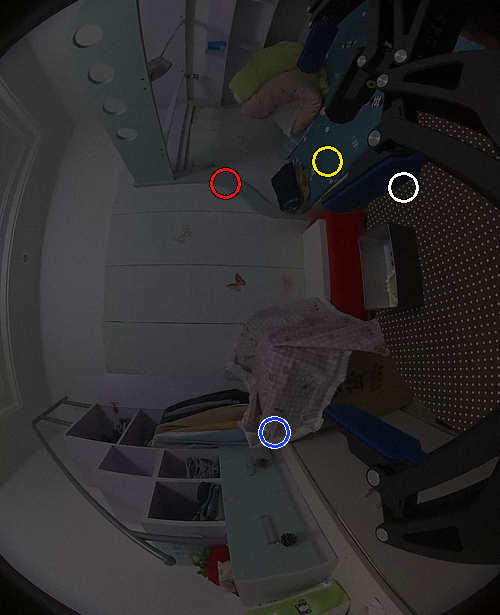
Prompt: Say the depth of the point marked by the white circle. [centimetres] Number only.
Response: 35.1

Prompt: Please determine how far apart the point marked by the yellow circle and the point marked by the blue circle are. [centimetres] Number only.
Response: 144.0

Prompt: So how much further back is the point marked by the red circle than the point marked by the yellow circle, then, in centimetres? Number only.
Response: 45.9

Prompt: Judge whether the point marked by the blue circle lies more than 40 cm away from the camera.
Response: yep

